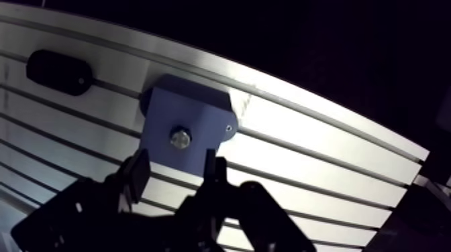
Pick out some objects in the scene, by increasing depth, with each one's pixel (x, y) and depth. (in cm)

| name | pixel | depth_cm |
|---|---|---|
| blue box | [174, 102] | 22.5 |
| black plastic part | [68, 75] | 26.6 |

